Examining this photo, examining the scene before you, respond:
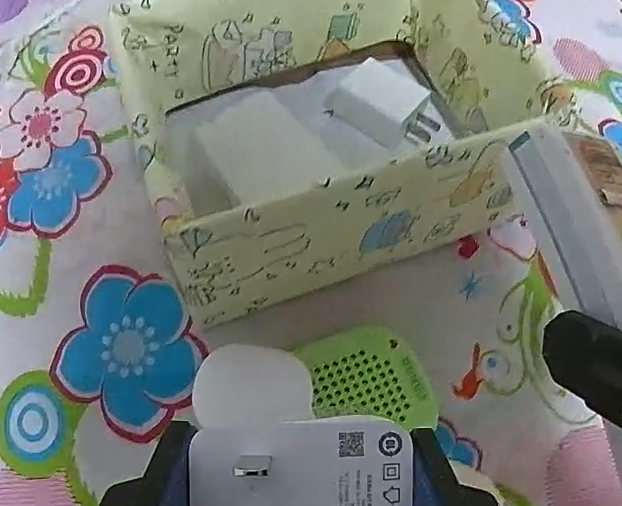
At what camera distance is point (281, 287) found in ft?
0.853

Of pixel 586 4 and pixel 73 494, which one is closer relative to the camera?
pixel 73 494

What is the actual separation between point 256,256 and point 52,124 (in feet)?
0.700

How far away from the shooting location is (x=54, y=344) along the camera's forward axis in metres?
0.267

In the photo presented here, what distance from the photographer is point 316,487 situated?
0.102 meters

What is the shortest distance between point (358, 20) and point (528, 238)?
0.170 meters

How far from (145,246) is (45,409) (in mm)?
106

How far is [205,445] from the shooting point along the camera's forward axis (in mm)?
103

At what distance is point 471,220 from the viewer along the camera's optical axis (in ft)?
0.909

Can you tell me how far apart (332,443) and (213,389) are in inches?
5.62

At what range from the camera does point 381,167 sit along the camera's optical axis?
205mm

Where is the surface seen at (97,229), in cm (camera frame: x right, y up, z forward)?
(-12.4, 1.5, 30.0)

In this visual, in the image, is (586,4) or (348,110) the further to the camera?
(586,4)

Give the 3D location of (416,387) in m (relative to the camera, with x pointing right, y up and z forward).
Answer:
(0.052, -0.066, 0.257)

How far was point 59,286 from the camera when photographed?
11.11 inches

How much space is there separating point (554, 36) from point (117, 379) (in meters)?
0.419

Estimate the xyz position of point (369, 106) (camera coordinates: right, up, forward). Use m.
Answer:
(0.034, 0.085, 0.307)

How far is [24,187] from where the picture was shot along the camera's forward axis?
0.314 metres

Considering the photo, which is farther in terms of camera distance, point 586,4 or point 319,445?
point 586,4

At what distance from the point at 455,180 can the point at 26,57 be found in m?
0.346

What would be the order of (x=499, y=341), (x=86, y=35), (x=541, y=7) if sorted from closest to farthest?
1. (x=499, y=341)
2. (x=86, y=35)
3. (x=541, y=7)

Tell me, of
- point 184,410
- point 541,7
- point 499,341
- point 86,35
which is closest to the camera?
point 184,410

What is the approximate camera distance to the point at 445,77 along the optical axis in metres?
0.318
